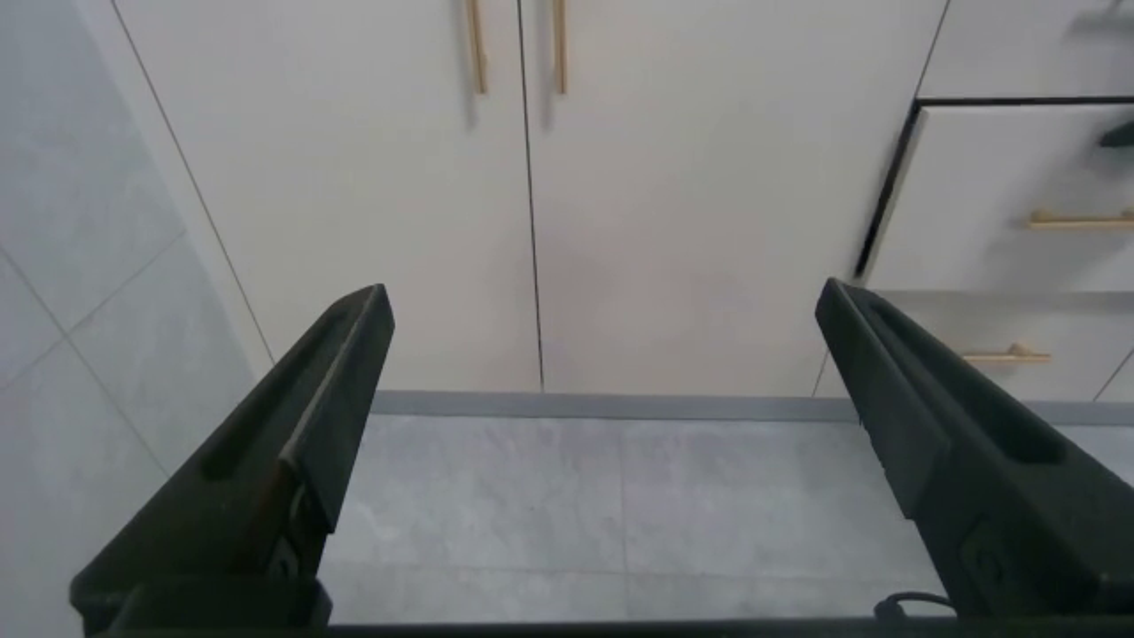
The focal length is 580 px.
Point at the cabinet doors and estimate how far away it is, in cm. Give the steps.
Position in the image: (707, 195)
Edge pixels: (534, 197), (874, 197)
Apparent span = 874 - 534 = 340 px
Real span ≈ 39.8 cm
Distance from the camera = focal length * real span / apparent span = 580 * 39.8 / 340 = 67.9 cm
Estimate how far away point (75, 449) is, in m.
0.584
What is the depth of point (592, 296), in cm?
78.3
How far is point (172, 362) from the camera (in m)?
0.719
